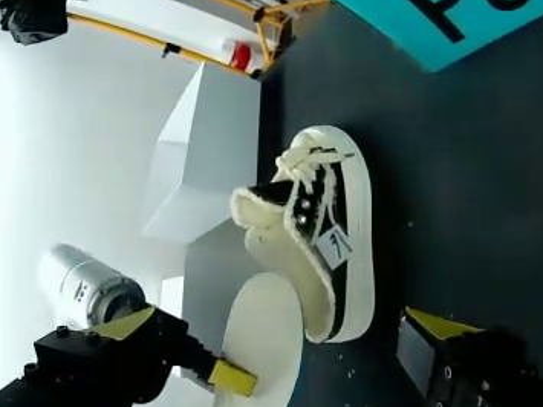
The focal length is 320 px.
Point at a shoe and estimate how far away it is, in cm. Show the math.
Location: (328, 230)
Edges: (277, 160), (376, 308)
Span in the image = sqrt((376 - 277)^2 + (308 - 160)^2) = 178 px
True span ≈ 19.0 cm
Depth = focal length * true span / span in the image = 320 * 19.0 / 178 = 34.2 cm
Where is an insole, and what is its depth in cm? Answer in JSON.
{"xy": [262, 326], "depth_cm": 28.7}
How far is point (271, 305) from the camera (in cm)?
29.5
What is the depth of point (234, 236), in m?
0.626
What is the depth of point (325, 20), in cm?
52.6
